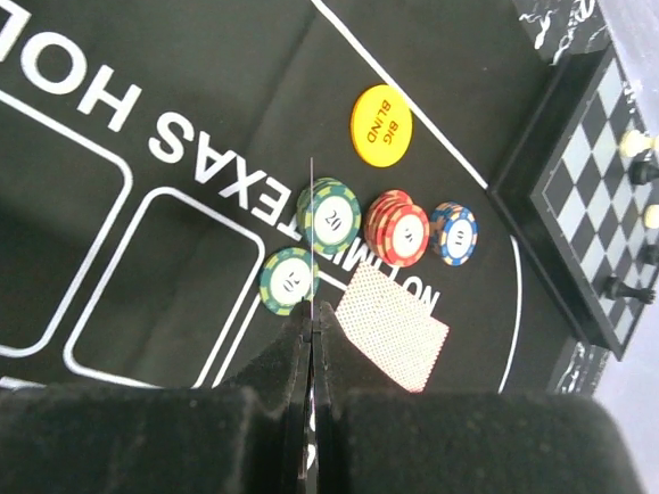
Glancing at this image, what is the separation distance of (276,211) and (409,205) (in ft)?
0.285

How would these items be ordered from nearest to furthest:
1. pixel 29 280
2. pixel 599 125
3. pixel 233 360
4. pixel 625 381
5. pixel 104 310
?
pixel 29 280 < pixel 104 310 < pixel 233 360 < pixel 599 125 < pixel 625 381

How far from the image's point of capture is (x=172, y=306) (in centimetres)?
21.9

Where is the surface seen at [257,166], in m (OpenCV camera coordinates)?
(-0.038, -0.042, 0.234)

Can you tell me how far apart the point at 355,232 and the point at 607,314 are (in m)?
0.351

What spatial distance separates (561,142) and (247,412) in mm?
374

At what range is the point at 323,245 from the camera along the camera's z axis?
10.00 inches

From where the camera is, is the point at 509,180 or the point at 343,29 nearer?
the point at 343,29

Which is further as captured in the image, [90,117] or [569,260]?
[569,260]

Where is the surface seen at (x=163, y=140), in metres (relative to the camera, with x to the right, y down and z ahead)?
(-0.076, -0.049, 0.202)

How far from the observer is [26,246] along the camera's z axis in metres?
0.176

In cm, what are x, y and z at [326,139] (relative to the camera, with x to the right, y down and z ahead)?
(-0.2, -6.2, 25.7)

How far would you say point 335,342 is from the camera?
10.5 cm

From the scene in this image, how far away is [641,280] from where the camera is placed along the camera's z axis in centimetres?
51.5

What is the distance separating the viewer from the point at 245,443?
0.038m

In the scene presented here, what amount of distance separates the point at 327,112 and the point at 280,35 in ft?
0.155

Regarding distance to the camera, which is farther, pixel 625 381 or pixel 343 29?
pixel 625 381

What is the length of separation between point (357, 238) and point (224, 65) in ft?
0.424

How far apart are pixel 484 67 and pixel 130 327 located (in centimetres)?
29.6

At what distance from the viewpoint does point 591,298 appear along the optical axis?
0.439 m

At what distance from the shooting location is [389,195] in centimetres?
28.8

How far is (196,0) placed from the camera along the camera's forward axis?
20.0 centimetres

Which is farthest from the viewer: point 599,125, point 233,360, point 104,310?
point 599,125
